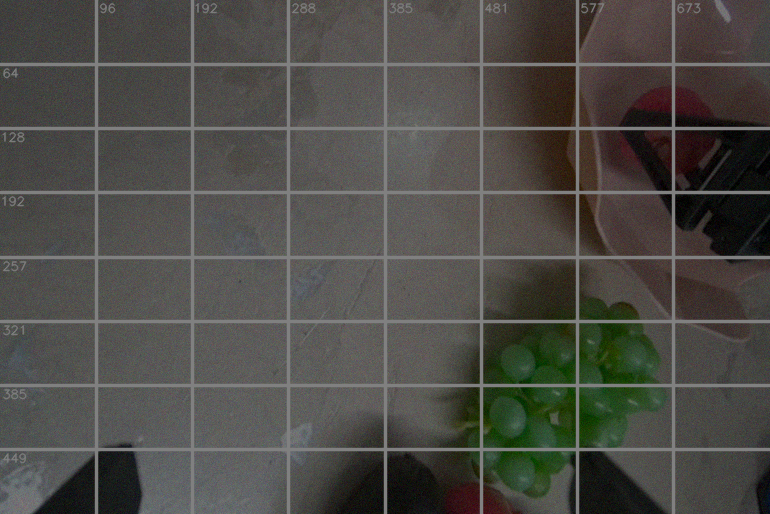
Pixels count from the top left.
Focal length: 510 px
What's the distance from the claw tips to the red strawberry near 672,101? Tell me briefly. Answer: roughly 34.0 cm
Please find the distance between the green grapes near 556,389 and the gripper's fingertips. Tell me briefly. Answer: About 21.3 cm from the green grapes near 556,389.
